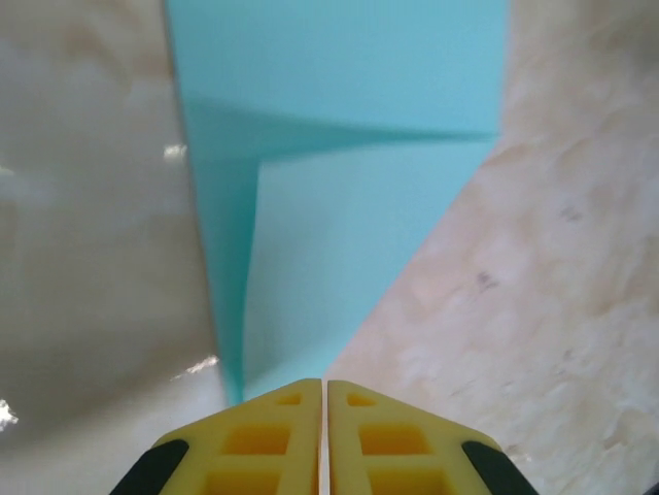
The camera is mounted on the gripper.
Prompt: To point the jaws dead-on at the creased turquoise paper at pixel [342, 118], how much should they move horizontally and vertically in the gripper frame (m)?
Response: right 0.004 and up 0.056

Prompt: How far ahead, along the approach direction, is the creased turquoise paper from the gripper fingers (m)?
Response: 0.045

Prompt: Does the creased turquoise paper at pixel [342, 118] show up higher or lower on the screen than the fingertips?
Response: higher

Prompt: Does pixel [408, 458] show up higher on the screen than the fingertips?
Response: no

